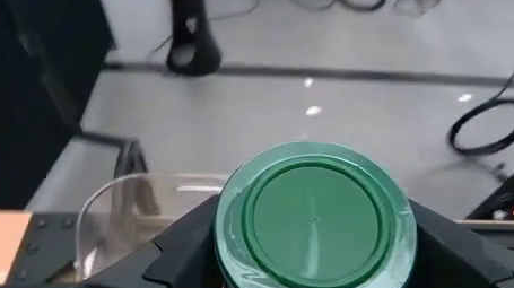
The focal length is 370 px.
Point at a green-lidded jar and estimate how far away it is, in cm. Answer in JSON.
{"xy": [316, 224], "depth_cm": 7.9}
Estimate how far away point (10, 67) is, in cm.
104.6
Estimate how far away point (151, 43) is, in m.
1.829
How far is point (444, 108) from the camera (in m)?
1.644
